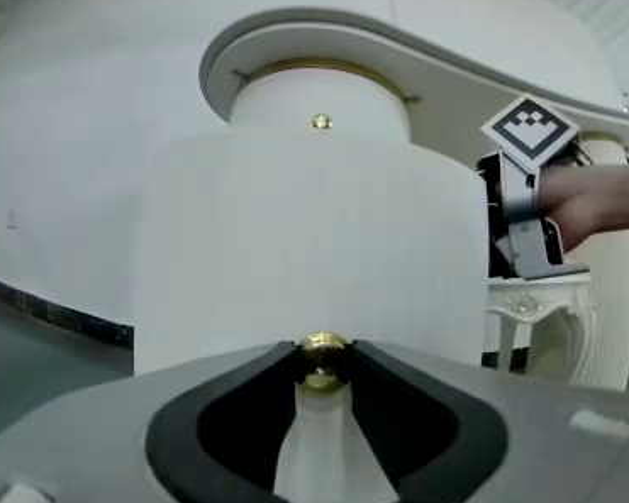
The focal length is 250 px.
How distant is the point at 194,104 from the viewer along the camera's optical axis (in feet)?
2.817

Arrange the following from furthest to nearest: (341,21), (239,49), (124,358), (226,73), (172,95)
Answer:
1. (172,95)
2. (124,358)
3. (226,73)
4. (239,49)
5. (341,21)

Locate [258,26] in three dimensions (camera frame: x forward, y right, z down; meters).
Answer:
(0.296, -0.090, -0.336)

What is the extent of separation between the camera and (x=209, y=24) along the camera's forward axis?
88.1cm

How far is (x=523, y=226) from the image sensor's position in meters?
0.172

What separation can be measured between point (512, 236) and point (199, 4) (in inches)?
63.43

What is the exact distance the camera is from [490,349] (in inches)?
32.03

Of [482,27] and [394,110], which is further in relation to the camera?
[482,27]

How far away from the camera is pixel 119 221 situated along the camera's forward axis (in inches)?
32.65

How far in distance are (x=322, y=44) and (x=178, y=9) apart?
128.7 centimetres

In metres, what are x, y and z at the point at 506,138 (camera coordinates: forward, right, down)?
(0.170, 0.163, -0.093)

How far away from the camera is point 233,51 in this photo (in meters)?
0.339

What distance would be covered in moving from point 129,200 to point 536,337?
1.360 metres

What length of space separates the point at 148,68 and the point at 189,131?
0.448 m

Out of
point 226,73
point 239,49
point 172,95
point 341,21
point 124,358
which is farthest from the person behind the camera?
point 172,95

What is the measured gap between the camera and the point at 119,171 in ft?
2.752

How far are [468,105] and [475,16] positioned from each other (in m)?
1.291

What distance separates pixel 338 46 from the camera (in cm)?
32.0

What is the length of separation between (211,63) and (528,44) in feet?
5.855

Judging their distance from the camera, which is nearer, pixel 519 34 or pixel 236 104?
pixel 236 104

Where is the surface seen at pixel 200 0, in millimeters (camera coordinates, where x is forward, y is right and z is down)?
(889, -613, -1258)

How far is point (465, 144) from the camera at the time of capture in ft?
1.902

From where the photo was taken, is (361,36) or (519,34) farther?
(519,34)
